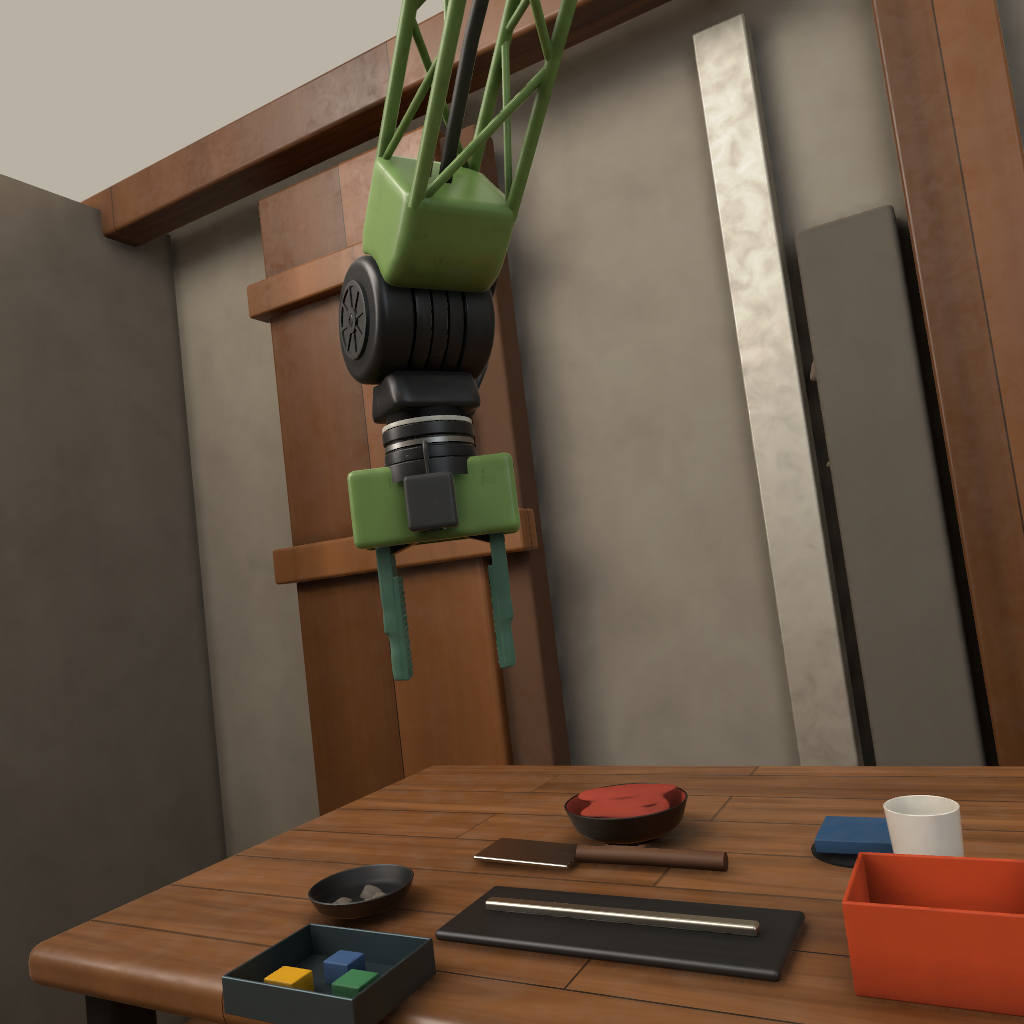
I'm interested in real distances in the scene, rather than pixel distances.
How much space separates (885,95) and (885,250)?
332mm

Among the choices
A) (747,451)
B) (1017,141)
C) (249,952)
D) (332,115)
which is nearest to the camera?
(249,952)

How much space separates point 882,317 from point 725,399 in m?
0.341

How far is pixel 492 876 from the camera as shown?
1047mm

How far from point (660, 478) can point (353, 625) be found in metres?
0.825

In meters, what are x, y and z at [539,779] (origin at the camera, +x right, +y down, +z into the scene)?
(0.051, 0.493, 1.518)

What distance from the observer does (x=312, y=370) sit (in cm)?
210.0

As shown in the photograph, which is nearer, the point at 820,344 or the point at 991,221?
the point at 991,221

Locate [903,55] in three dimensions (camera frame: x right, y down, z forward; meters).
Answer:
(0.712, -0.830, 1.499)

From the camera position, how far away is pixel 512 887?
97.1 centimetres

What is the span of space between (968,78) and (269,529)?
6.392ft

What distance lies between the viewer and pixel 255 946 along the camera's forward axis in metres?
0.919

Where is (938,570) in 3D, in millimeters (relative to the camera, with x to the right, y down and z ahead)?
(770, 106, 1488)

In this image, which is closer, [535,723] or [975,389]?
[975,389]

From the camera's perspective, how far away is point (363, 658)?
2009 mm

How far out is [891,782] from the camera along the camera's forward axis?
1236 mm

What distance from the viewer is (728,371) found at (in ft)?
5.729

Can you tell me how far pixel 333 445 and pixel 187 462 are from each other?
728mm

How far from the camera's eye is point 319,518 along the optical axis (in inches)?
82.00

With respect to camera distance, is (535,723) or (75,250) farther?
(75,250)

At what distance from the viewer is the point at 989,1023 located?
2.012 feet

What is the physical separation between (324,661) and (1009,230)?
1.708 meters

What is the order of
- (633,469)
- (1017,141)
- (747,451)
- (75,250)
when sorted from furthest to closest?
(75,250) > (633,469) > (747,451) > (1017,141)
